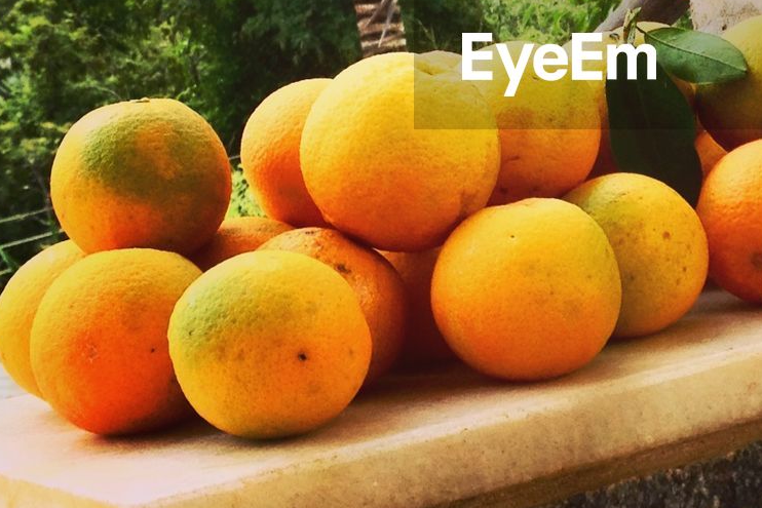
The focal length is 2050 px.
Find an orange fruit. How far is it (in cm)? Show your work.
Pixel: (398, 154)
Opposite edges: (301, 141), (498, 164)
Size in pixels = √((498 - 301)² + (164 - 141)²) = 198 px
Actual size ≈ 7.4 cm
Depth = focal length · actual size / size in pixels = 2050 · 7.4 / 198 = 76.6 cm
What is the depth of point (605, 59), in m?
0.868
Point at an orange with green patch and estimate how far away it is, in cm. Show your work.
Pixel: (141, 178)
Opposite edges: (50, 183), (231, 173)
Size in pixels = √((231 - 50)² + (183 - 173)²) = 181 px
Actual size ≈ 6.8 cm
Depth = focal length · actual size / size in pixels = 2050 · 6.8 / 181 = 77.0 cm
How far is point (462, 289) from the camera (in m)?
0.747
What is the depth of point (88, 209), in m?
0.763
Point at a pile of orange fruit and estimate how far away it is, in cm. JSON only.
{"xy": [421, 231], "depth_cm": 77.0}
